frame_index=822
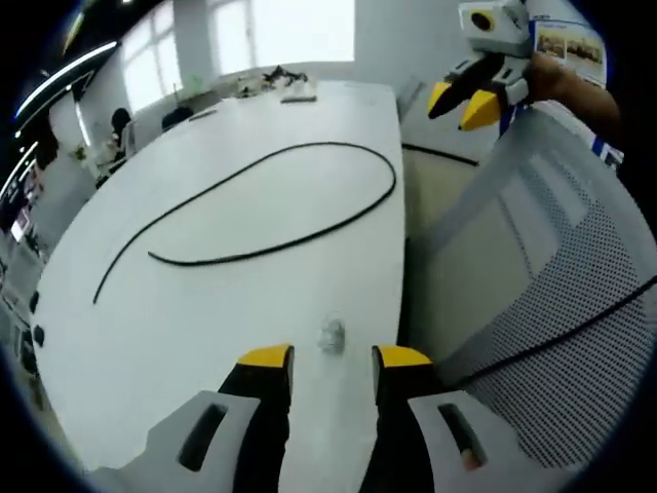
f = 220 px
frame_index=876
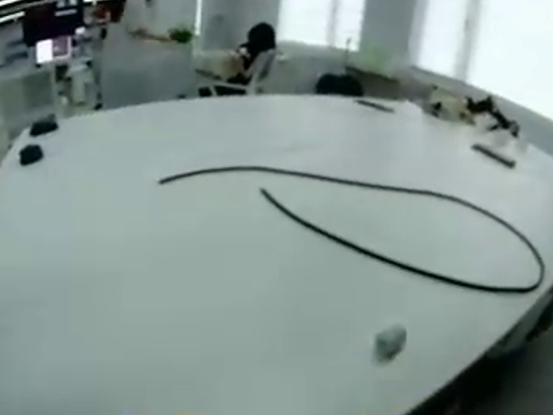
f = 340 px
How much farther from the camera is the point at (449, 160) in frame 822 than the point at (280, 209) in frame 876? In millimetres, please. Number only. 1559
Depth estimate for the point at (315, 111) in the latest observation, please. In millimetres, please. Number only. 1111
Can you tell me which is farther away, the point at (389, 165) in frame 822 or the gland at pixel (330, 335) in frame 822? point at (389, 165) in frame 822
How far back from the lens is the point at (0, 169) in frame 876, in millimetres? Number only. 613
